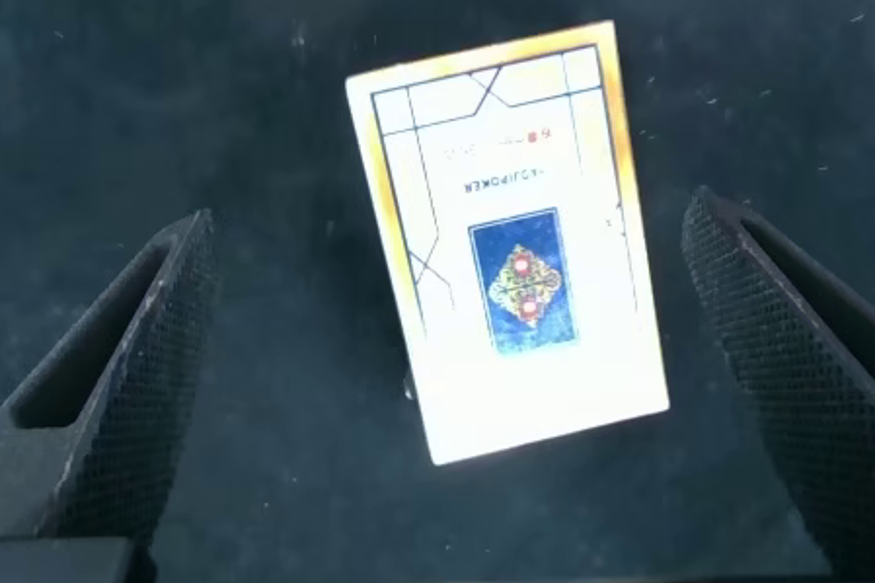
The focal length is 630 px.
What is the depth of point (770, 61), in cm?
15.4
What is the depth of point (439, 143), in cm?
13.8
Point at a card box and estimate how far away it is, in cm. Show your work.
Position in the image: (511, 242)
Edge pixels: (477, 48), (564, 433)
Span in pixels = √((564 − 477)² + (433 − 48)²) = 395 px
Physical span ≈ 9.2 cm
Distance = focal length × physical span ÷ span in pixels = 630 × 9.2 ÷ 395 = 14.7 cm
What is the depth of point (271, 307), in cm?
15.9
